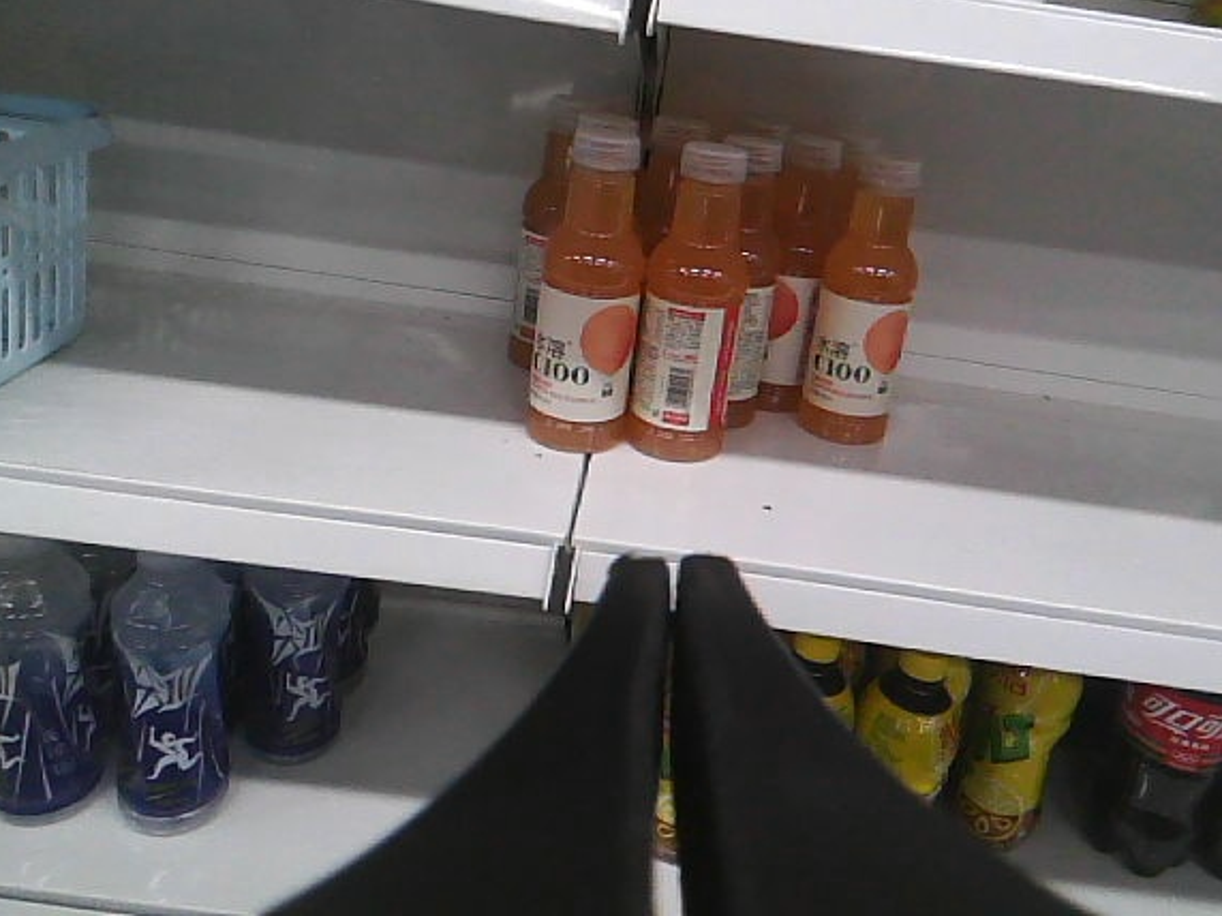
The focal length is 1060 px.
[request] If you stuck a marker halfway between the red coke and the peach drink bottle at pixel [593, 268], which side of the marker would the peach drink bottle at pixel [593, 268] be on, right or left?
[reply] left
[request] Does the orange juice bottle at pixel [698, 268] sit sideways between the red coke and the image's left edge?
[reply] yes
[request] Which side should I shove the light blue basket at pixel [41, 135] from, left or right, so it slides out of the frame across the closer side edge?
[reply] right
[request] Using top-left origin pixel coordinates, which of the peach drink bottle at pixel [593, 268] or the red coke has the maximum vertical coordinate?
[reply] the red coke
